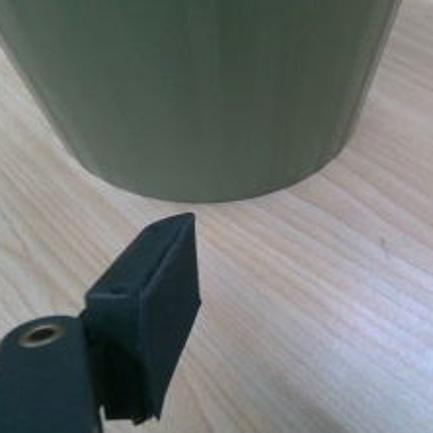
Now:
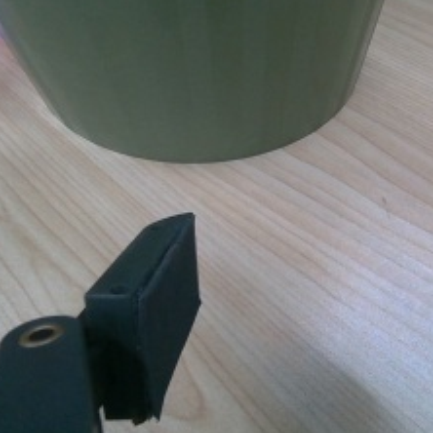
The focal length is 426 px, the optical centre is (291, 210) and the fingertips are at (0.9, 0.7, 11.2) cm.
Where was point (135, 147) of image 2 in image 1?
[146, 184]
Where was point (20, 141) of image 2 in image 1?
[39, 181]
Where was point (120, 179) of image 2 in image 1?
[133, 218]
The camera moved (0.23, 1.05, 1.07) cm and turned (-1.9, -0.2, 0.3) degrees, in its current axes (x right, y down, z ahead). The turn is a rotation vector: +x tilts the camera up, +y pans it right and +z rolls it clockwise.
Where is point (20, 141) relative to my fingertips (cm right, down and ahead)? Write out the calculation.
Match in image 1: (39, 181)
Lens distortion: small
Without the rotation = (39, 181) rotated by (1.9, 0.2, -0.3) degrees = (40, 168)
Shift in y = 168 - 141 = 27 px
Pixels from centre = 168 - 210 = -42 px
Depth = (focal length * move down - pixels from centre * move ahead) / shift = (426 * 1.05 - (-42) * 1.07) / 27 = (447.3 - (-44.94)) / 27 = 492.24 / 27 = 18.2 cm
Right of the camera = (x - centre x) * depth / focal length = (20 - 291) * 18.2 / 426 = -11.6 cm
Down from the camera = (y - centre y) * depth / focal length = (141 - 210) * 18.2 / 426 = -2.9 cm
From the fingertips = (right, down, depth) - fingertips = (-11.6, -2.9, 18.2) - (0.9, 0.7, 11.2) = (-12.5, -3.6, 7.0) cm
Would closing now pinch that exact spot? no
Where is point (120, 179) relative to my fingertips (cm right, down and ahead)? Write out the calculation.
Match in image 1: (133, 218)
Lens distortion: small
Without the rotation = (133, 218) rotated by (1.9, 0.2, -0.3) degrees = (135, 205)
Shift in y = 205 - 179 = 26 px
Pixels from centre = 205 - 210 = -5 px
Depth = (focal length * move down - pixels from centre * move ahead) / shift = (426 * 1.05 - (-5) * 1.07) / 26 = (447.3 - (-5.35)) / 26 = 452.65 / 26 = 17.4 cm
Right of the camera = (x - centre x) * depth / focal length = (120 - 291) * 17.4 / 426 = -7.0 cm
Down from the camera = (y - centre y) * depth / focal length = (179 - 210) * 17.4 / 426 = -1.3 cm
From the fingertips = (right, down, depth) - fingertips = (-7.0, -1.3, 17.4) - (0.9, 0.7, 11.2) = (-7.9, -2.0, 6.2) cm
Would closing now pinch that exact spot? no
